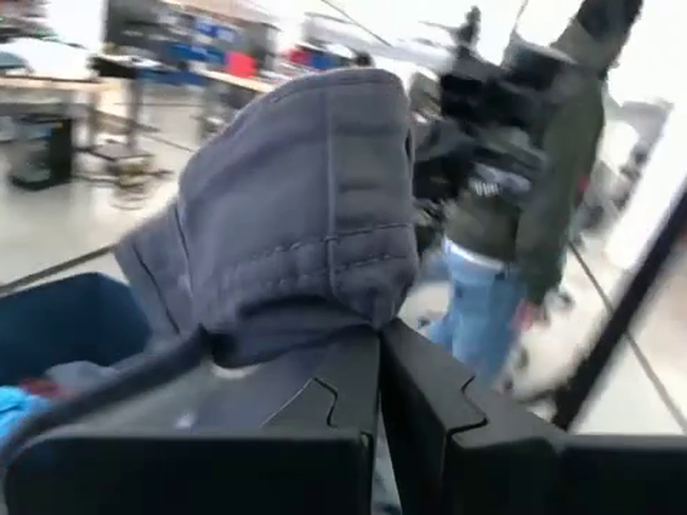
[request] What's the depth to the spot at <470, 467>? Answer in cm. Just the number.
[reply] 5.1
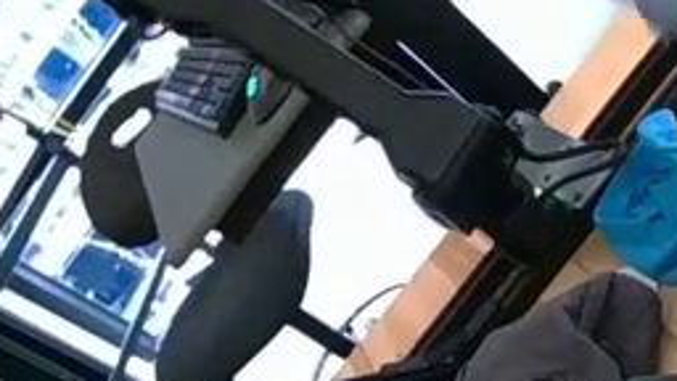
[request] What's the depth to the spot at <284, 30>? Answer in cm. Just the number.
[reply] 63.4
